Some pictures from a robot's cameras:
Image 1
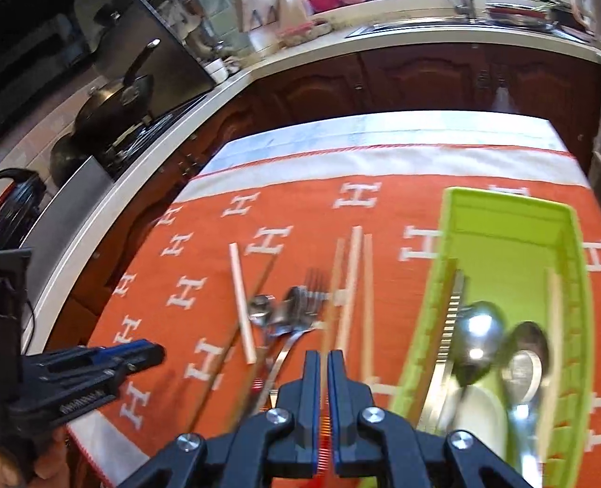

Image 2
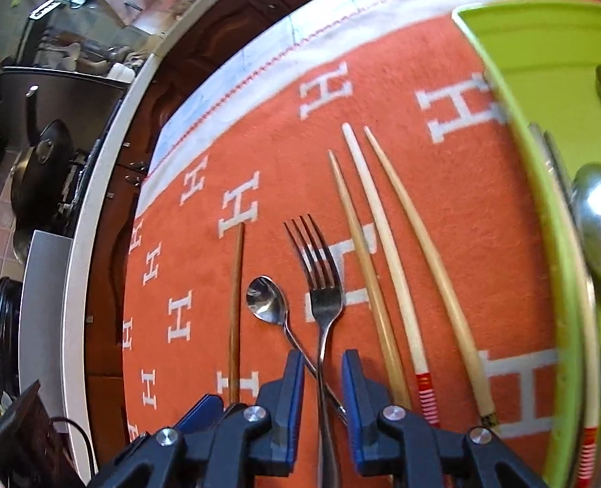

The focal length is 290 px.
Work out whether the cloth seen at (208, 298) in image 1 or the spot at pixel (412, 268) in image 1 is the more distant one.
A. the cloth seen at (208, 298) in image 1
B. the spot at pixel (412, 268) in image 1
A. the cloth seen at (208, 298) in image 1
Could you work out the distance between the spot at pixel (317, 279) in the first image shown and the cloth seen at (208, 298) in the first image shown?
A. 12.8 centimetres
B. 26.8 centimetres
A. 12.8 centimetres
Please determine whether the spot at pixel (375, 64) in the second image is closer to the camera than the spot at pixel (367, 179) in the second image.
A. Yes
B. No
B. No
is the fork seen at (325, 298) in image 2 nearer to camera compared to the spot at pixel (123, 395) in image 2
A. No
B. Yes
B. Yes
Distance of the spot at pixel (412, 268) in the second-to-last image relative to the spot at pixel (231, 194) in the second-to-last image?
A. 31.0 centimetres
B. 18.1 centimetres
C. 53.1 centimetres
A. 31.0 centimetres
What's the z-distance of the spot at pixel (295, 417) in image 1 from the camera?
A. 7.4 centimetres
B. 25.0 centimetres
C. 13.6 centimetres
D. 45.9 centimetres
A. 7.4 centimetres
